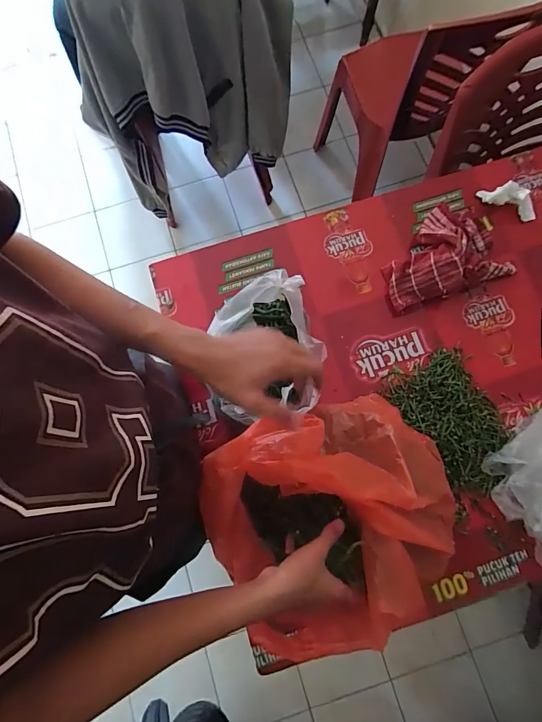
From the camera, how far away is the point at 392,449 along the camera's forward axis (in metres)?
0.56

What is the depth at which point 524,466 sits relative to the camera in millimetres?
630

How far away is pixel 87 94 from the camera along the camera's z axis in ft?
3.69

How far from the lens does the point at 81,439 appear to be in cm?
28.0

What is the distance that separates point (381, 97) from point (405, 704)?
2262 mm

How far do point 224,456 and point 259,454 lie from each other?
0.277ft

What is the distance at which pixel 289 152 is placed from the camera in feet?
5.49

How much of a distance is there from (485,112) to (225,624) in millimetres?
1159

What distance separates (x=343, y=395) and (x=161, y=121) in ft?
2.97

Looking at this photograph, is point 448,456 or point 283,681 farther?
point 283,681

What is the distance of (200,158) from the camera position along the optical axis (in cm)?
157.3

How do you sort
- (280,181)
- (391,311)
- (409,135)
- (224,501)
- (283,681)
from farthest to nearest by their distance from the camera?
(280,181) > (283,681) > (409,135) > (391,311) > (224,501)

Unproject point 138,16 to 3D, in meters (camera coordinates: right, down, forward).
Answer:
(-0.314, -0.822, 0.872)

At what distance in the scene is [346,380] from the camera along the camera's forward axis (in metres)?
0.73

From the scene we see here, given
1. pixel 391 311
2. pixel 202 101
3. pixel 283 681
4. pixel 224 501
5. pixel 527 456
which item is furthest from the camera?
pixel 283 681

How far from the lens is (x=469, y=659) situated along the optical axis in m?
1.30

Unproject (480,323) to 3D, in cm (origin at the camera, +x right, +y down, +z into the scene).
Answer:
(42.9, -7.7, 74.2)

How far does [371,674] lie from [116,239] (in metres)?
2.10

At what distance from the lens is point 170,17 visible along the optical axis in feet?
2.83

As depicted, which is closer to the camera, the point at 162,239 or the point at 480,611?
the point at 480,611

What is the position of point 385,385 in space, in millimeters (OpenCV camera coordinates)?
(229, 50, 723)

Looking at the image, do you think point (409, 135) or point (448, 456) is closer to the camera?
point (448, 456)

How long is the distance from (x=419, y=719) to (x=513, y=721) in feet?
1.10
